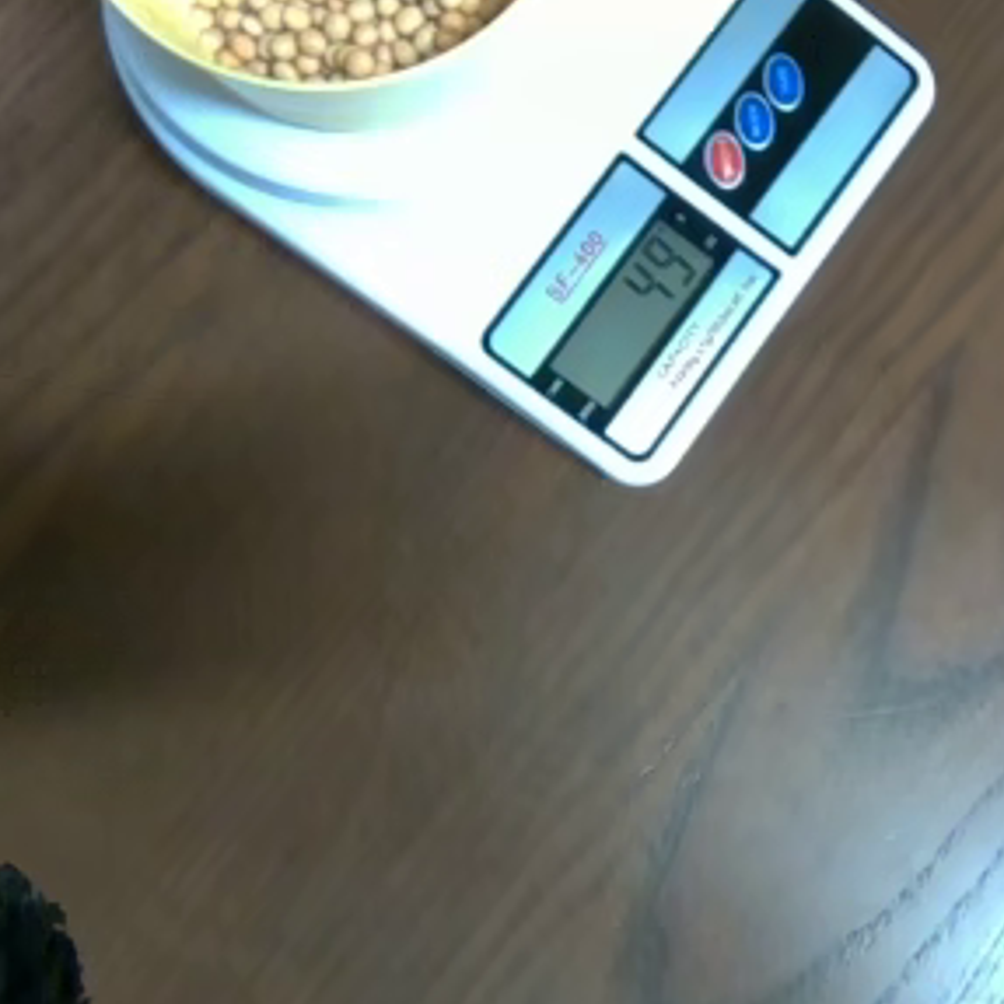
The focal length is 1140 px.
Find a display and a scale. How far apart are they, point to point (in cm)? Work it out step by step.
Display: at (659, 281), depth: about 31.2 cm
Scale: at (589, 222), depth: about 31.0 cm
Gap in the image plane: about 2.5 cm
Depth gap = 31.2 - 31.0 = 0.2 cm
Distance = sqrt(gap in the image plane^2 + depth gap^2) = sqrt(2.5^2 + 0.2^2) = 2.5 cm
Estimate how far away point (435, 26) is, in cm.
27.9
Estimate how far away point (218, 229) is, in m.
0.328
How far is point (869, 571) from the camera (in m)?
0.323
